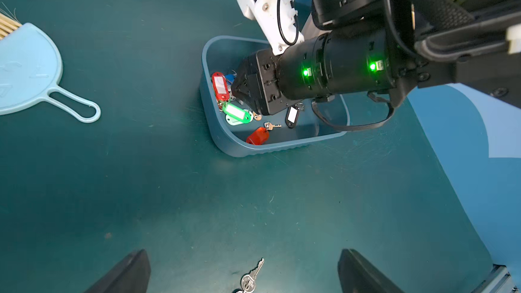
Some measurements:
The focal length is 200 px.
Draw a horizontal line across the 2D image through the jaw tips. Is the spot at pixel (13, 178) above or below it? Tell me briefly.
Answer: In the 2D image, the spot at pixel (13, 178) is above the jaw tips.
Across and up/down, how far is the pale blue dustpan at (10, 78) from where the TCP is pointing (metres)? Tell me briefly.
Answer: Roughly 0.245 m left and 0.044 m up.
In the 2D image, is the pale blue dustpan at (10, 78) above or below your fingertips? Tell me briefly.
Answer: The pale blue dustpan at (10, 78) appears above the fingertips in the 2D image.
